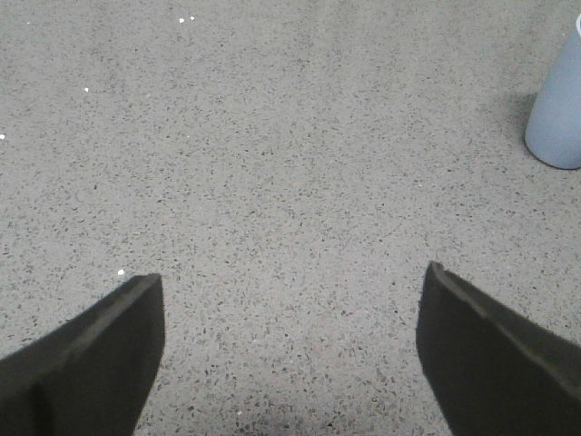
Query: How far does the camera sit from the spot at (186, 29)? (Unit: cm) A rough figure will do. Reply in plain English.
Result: The spot at (186, 29) has a depth from the camera of 45 cm.
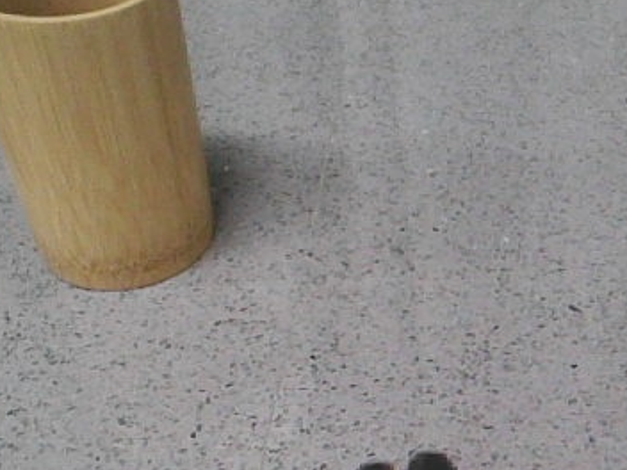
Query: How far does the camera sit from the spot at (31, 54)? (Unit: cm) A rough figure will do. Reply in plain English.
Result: The spot at (31, 54) has a depth from the camera of 31 cm.
